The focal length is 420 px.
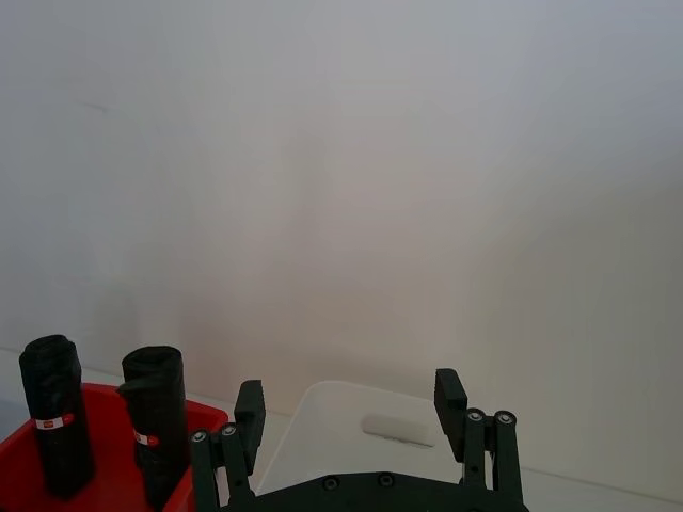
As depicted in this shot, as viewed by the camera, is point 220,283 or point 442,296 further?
point 220,283

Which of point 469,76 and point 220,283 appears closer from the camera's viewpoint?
point 469,76

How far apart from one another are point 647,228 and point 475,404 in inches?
9.97

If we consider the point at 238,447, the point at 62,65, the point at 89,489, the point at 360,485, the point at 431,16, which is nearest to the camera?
the point at 360,485

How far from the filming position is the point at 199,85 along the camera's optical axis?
1.374ft

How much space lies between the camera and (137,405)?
344 millimetres

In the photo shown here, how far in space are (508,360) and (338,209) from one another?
0.246m

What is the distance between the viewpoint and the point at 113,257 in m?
0.509

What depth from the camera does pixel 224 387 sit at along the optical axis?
0.546m

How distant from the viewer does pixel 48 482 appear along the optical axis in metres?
0.392

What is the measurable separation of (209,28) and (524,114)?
11.96 inches

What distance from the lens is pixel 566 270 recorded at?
1.346ft

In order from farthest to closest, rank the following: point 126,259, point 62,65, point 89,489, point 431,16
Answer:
point 126,259 → point 62,65 → point 89,489 → point 431,16

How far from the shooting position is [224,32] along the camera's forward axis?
397mm

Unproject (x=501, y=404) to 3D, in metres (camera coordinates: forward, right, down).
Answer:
(0.475, 0.183, 0.169)

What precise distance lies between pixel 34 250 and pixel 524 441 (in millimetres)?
643

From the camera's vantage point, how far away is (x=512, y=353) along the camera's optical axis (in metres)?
0.451

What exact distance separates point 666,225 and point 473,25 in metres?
0.251

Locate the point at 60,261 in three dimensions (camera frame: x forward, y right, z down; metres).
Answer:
(0.526, -0.353, 0.007)

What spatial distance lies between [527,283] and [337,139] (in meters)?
0.238

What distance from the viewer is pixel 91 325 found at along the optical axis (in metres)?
0.552

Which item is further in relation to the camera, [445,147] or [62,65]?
[62,65]

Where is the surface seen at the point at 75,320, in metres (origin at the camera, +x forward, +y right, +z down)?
(0.554, -0.352, 0.085)
